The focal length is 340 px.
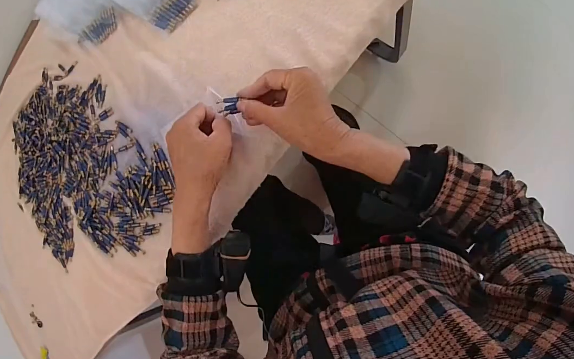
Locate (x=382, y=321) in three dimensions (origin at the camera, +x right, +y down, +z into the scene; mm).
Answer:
(88, 127, 271)

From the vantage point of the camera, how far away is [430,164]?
316 millimetres

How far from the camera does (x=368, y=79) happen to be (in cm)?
112.0

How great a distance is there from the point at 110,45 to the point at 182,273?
0.40 m

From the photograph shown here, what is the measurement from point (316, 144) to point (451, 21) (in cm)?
98.6

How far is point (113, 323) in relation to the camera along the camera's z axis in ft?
1.55

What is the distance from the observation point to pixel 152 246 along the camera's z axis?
1.458 feet

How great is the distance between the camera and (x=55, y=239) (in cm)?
51.1

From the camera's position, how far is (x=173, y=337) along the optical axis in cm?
33.7

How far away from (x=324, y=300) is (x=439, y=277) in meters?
0.16

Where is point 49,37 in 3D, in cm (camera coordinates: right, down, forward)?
(-50.5, -29.3, 53.5)

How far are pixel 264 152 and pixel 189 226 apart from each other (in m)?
0.13

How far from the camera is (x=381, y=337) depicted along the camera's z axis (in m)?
0.26

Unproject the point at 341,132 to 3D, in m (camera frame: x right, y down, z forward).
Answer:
(0.054, -0.044, 0.320)

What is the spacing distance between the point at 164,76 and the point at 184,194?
0.647ft

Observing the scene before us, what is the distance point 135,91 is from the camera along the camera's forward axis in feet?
1.48

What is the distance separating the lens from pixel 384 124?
1.12 metres

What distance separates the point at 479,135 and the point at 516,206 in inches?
31.11
